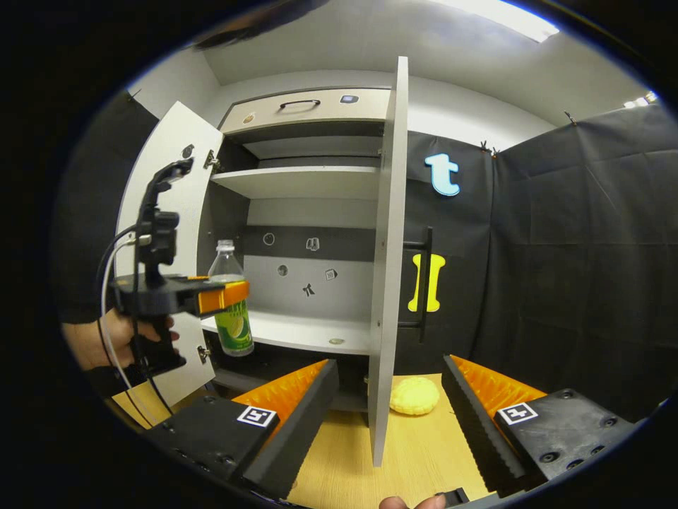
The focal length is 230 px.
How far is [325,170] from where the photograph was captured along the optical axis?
491 mm

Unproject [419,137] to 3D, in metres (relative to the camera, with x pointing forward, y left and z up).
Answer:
(1.038, -0.409, 0.743)

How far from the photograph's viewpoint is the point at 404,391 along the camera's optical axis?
1.883ft

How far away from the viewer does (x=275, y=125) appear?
0.487m

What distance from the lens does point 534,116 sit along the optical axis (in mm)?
1018

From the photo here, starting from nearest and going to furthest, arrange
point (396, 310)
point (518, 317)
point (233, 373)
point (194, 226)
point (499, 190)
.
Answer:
point (396, 310), point (194, 226), point (233, 373), point (518, 317), point (499, 190)

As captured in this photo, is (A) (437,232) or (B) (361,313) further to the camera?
(A) (437,232)

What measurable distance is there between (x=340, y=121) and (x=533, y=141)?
3.187 feet

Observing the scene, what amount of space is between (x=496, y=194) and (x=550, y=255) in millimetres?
529

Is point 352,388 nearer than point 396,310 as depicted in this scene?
No

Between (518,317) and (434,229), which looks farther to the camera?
(434,229)

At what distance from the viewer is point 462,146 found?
1.023 meters

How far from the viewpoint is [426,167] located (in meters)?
1.021

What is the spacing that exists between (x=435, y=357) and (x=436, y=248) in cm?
64.2

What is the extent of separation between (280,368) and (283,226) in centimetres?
54.8

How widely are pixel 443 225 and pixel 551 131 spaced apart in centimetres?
80.8

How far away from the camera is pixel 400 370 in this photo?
97.8 centimetres

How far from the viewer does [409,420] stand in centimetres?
49.2

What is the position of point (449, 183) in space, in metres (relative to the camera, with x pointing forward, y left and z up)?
(1.000, -0.546, 0.421)

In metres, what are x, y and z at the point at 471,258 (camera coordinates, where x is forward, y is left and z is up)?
(0.985, -0.654, -0.020)

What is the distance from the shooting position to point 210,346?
53.0 cm

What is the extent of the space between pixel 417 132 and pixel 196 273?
1261 mm

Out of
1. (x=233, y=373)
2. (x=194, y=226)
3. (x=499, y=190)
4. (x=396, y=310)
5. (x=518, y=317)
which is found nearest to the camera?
(x=396, y=310)
